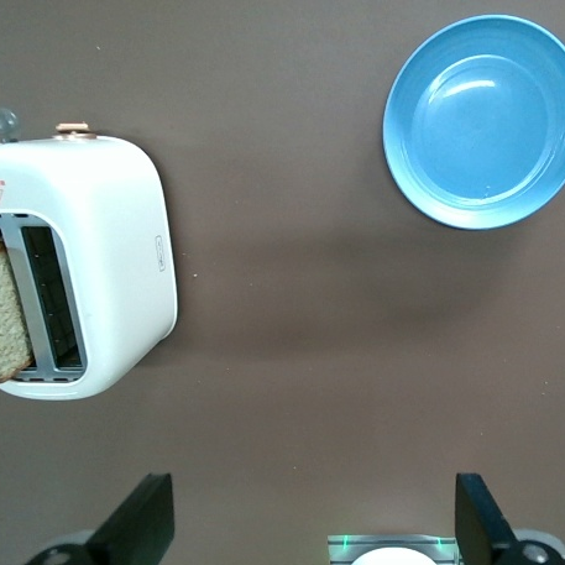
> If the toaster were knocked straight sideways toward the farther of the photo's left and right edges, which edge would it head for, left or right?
right
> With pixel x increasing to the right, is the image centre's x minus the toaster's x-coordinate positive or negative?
positive
